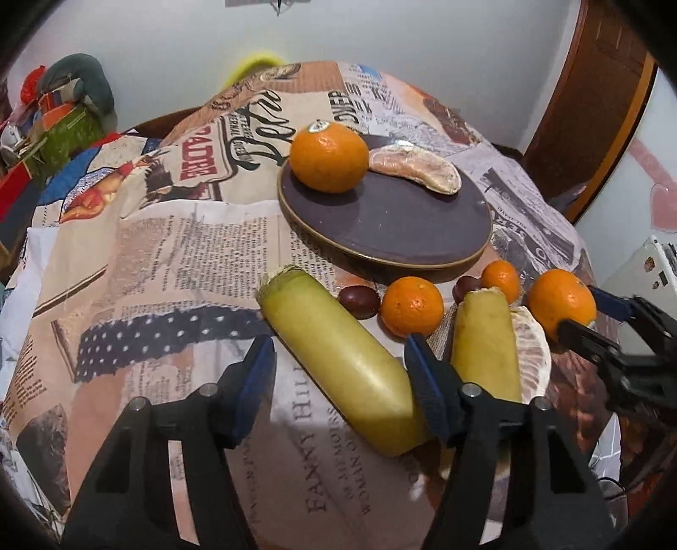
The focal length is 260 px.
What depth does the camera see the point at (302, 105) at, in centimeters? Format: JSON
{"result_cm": 36.7}
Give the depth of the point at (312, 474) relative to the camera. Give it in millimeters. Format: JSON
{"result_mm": 93}
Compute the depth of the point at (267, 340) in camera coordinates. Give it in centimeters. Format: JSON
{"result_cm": 10.7}
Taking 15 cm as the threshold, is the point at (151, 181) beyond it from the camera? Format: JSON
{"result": true}
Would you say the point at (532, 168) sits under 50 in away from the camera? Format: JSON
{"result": false}
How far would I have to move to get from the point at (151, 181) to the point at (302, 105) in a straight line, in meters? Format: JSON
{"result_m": 0.280}
